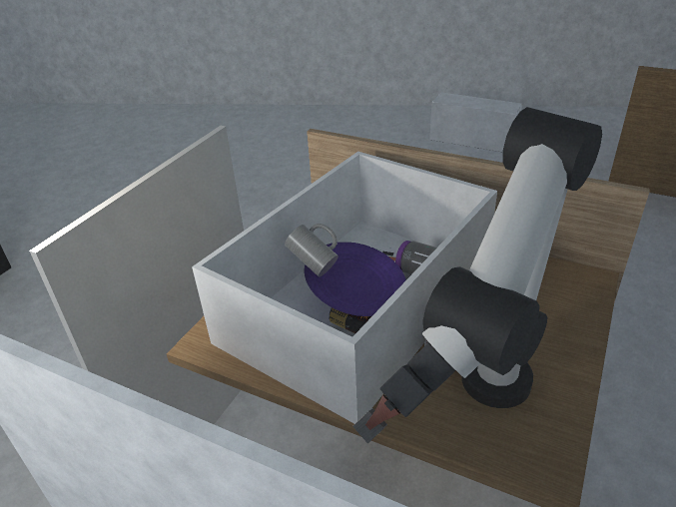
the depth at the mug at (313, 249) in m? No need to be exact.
around 1.3 m
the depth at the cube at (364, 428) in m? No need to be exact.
around 0.8 m
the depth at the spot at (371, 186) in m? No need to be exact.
around 1.6 m
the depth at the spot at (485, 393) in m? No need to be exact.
around 1.1 m
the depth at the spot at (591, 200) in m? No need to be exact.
around 1.4 m
